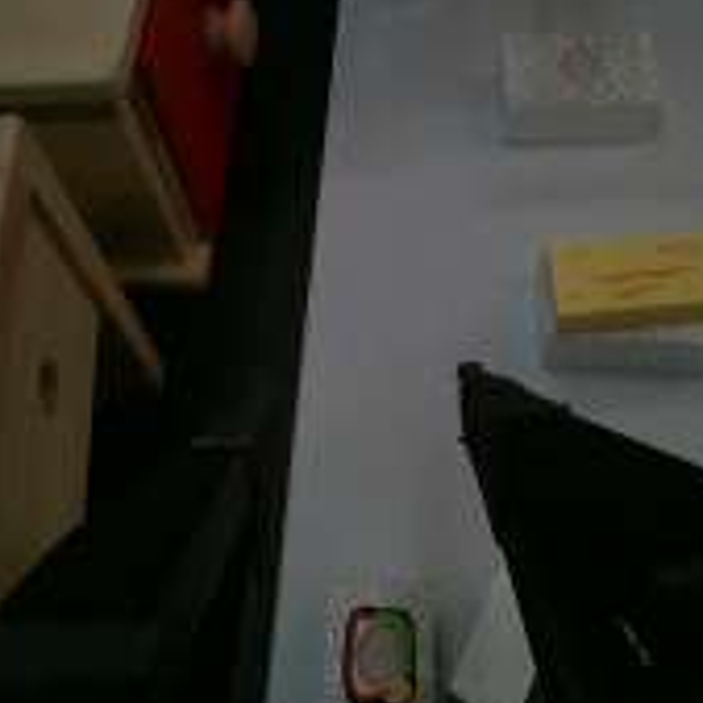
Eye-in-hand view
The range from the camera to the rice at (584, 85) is 28cm.
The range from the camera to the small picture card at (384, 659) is 22cm.
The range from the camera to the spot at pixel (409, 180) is 30cm.
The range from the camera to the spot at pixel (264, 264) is 30cm.
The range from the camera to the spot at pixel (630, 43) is 28cm.
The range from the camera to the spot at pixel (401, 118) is 31cm.
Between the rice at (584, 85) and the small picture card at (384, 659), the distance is 20cm.
